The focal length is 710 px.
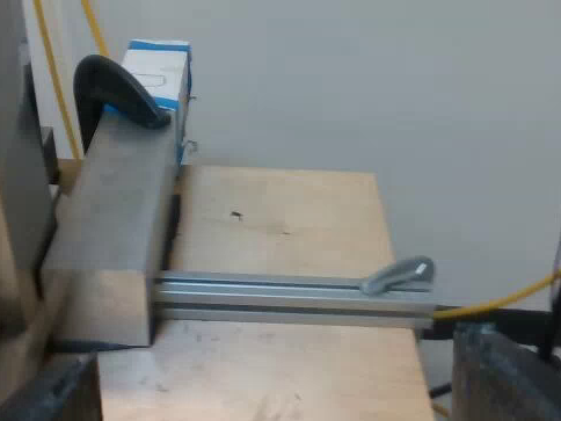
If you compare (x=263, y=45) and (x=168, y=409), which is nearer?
(x=168, y=409)

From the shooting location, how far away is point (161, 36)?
1.225 m

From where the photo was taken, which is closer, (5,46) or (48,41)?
(5,46)

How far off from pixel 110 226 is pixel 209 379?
0.149 m

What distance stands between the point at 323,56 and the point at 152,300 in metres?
0.765

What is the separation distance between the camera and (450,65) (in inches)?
49.08

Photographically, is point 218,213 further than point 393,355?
Yes

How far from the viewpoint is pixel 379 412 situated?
53.2 cm

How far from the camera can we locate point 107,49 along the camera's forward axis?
1.235 metres

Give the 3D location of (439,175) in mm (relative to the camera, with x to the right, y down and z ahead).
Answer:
(303, -66, 1364)

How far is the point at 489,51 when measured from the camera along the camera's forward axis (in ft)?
4.048

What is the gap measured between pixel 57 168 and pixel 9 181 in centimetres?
31.9

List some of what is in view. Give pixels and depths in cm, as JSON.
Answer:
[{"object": "grey metal block", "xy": [109, 234], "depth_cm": 56.7}, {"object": "black clamp", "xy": [115, 89], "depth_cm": 75.8}, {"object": "blue-white box", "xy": [162, 78], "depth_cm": 86.1}, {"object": "aluminium rail", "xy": [294, 292], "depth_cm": 59.5}, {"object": "wooden table", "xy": [283, 397], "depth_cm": 53.8}]

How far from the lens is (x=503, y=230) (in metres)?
1.432

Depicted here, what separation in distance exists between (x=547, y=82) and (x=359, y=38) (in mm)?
338

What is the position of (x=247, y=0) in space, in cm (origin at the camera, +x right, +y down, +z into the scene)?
(-5.5, -34.8, 119.2)

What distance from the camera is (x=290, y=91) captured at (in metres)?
1.274

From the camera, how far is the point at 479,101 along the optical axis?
128.2 cm
